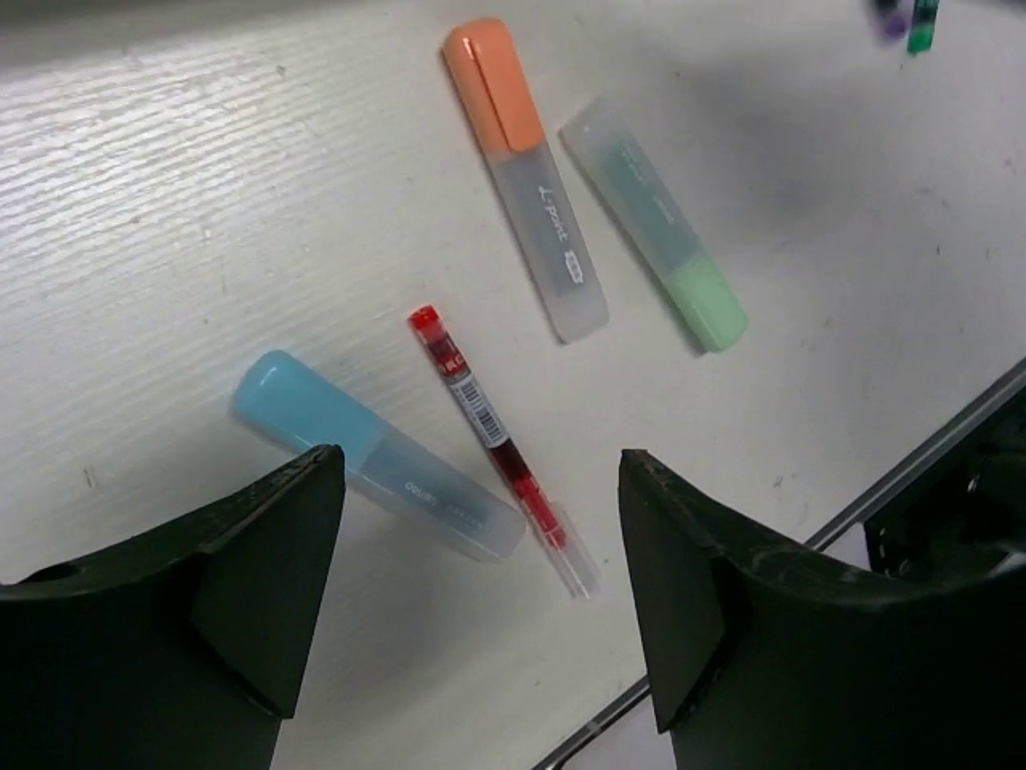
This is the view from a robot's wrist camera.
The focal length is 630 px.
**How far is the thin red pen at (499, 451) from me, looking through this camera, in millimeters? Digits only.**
241

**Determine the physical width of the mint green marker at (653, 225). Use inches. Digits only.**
0.9

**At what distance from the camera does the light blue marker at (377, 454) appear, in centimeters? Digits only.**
21.1

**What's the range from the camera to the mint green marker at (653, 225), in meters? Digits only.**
0.252

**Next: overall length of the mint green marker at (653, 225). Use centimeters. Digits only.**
11.6

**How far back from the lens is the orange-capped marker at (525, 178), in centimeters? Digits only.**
22.5

